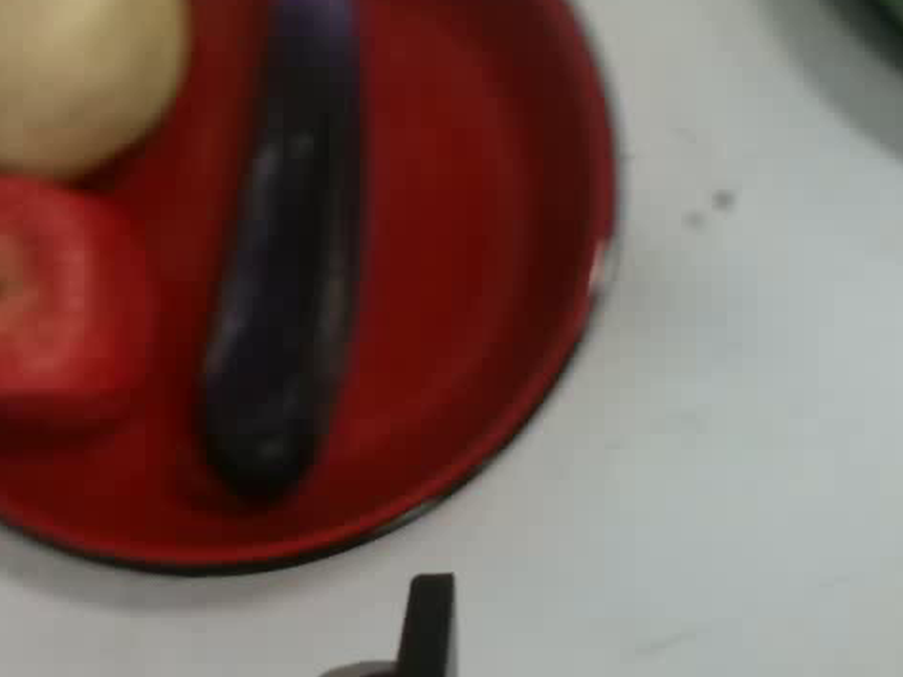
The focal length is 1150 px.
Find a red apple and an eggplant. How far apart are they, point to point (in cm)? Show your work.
Red apple: at (25, 278), depth ≈ 32.3 cm
Eggplant: at (276, 347), depth ≈ 34.1 cm
Gap in the image plane ≈ 6.8 cm
Depth gap = 34.1 - 32.3 = 1.8 cm
Distance = sqrt(gap in the image plane^2 + depth gap^2) = sqrt(6.8^2 + 1.8^2) = 7.0 cm
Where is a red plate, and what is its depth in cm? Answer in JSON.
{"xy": [494, 163], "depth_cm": 37.7}
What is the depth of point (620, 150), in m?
0.381
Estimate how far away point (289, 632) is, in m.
0.355
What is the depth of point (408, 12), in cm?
38.7
